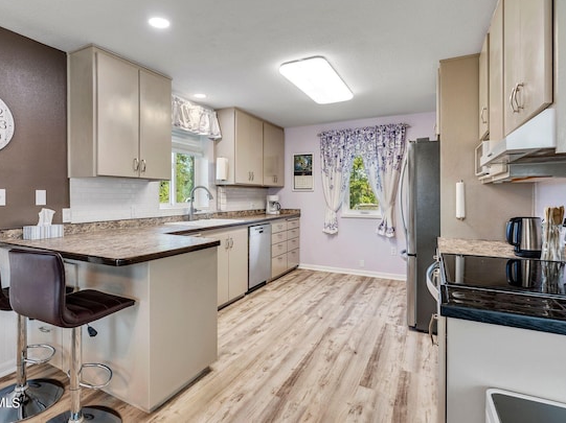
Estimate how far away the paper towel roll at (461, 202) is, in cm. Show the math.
Edge pixels: (460, 181), (460, 219)
Physical size ~ 29.7 cm
Size in pixels = 219 - 181 = 38 px
Focal length ~ 330 px
Distance from the camera = focal length * physical size / size in pixels = 330 * 29.7 / 38 = 257.9 cm
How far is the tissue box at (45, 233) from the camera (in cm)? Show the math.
Edge pixels: (22, 233), (64, 230)
Physical size ~ 29.2 cm
Size in pixels = sqrt((64 - 22)**2 + (233 - 230)**2) = 42 px
Distance from the camera = focal length * physical size / size in pixels = 330 * 29.2 / 42 = 229.4 cm
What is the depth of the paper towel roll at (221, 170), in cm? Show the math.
Edge pixels: (222, 157), (222, 180)
Physical size ~ 29.5 cm
Size in pixels = 180 - 157 = 23 px
Distance from the camera = focal length * physical size / size in pixels = 330 * 29.5 / 23 = 423.3 cm
